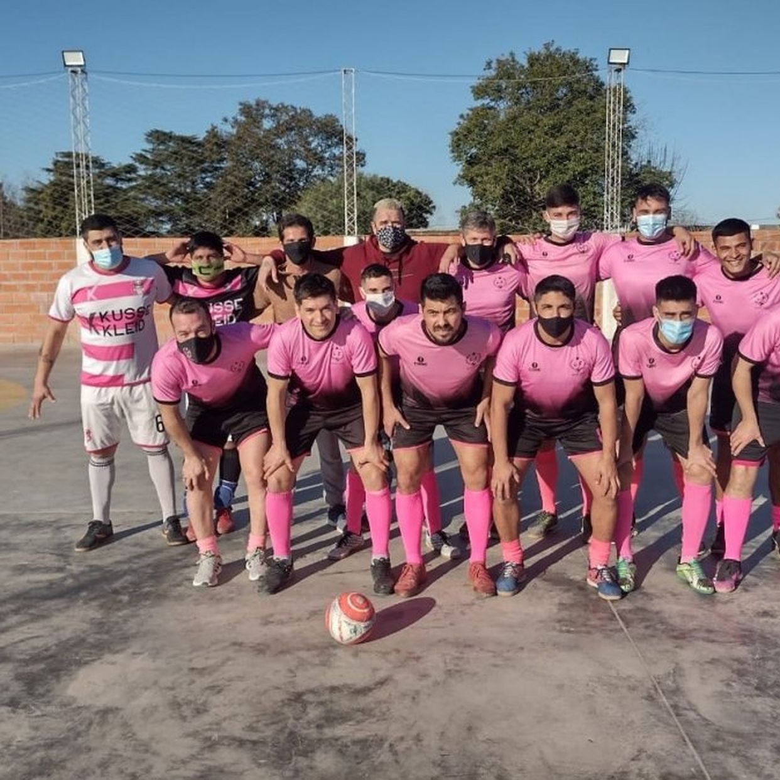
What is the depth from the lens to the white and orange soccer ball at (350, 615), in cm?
380.5
